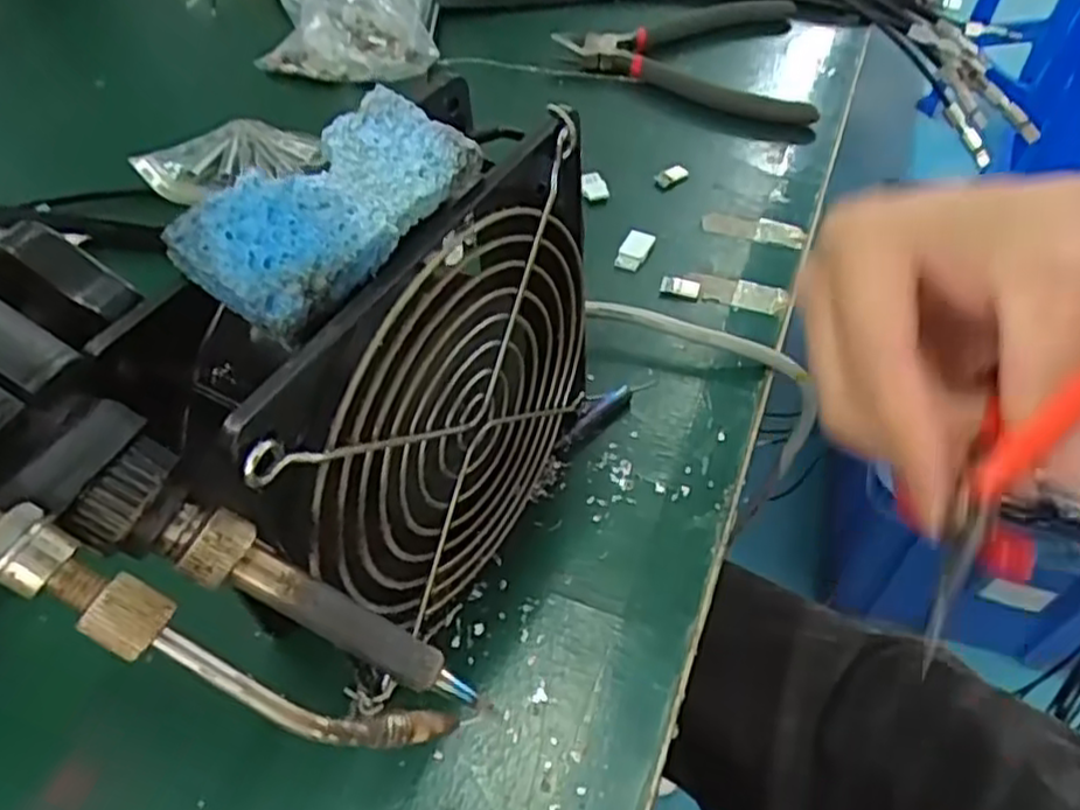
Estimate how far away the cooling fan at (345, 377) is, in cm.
21.1
